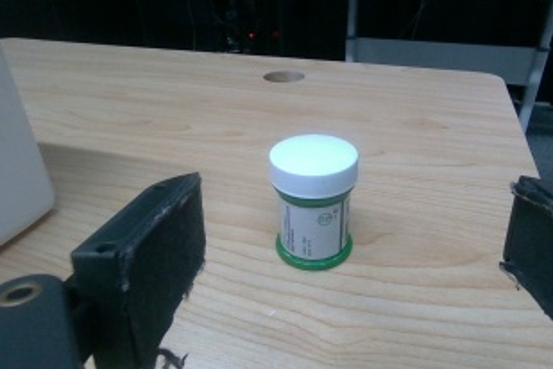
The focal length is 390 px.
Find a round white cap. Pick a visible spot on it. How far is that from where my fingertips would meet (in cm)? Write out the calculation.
Where the fingertips would meet: pixel (346, 208), depth: about 11.2 cm
Round white cap: pixel (312, 158), depth: about 16.8 cm
Ahead = object depth - fingertip depth = 16.8 - 11.2 = 5.6 cm
Right of the fingertips: about -1.0 cm
Down from the fingertips: about -1.8 cm
Straight-line distance = sqrt(ahead^2 + right^2 + down^2) = sqrt(5.6^2 + (-1.0)^2 + (-1.8)^2) = 6.0 cm
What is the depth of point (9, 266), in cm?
18.9
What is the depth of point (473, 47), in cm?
138.2
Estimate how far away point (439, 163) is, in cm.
27.5
